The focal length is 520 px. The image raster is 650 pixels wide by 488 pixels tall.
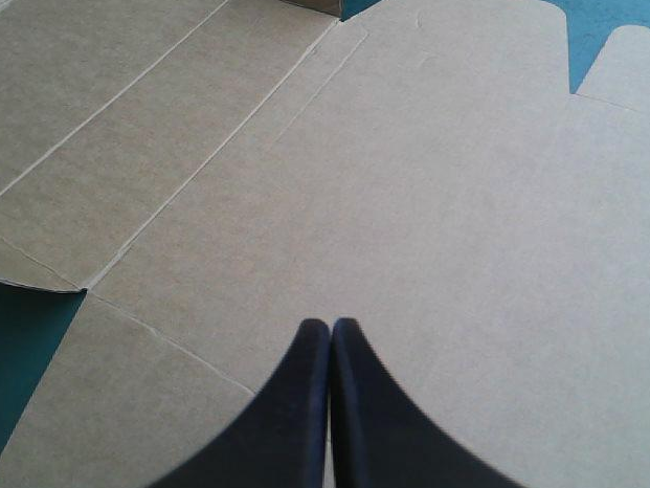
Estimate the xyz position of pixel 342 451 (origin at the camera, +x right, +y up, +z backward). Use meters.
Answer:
(0.003, -0.030, -0.077)

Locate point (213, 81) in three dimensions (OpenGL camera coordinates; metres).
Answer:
(-0.084, 0.123, -0.384)

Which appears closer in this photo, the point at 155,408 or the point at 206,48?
the point at 155,408

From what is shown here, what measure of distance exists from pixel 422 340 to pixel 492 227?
84 mm

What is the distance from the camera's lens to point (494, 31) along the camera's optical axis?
0.397 m

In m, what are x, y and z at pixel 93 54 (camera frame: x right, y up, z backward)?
(-0.184, 0.150, -0.407)

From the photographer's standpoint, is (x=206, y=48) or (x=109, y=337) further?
(x=206, y=48)

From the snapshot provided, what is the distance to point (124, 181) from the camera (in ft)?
1.099

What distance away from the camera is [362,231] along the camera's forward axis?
1.003 feet

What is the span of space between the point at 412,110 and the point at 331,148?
66 mm

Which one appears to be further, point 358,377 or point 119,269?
point 119,269

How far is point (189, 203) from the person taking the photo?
0.323m

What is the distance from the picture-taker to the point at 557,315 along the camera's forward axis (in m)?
0.273

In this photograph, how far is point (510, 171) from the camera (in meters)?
0.325

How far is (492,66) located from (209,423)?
1.004 feet

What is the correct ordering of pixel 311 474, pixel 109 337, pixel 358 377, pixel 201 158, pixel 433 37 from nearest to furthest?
pixel 311 474, pixel 358 377, pixel 109 337, pixel 201 158, pixel 433 37

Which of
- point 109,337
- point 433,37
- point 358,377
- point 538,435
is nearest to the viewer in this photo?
point 358,377

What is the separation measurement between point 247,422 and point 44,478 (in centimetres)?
21.6

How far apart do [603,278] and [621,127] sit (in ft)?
0.390

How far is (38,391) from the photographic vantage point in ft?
0.865

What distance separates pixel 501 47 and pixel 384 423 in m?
0.375

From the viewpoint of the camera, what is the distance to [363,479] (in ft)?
0.208

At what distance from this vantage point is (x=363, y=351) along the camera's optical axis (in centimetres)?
10.2
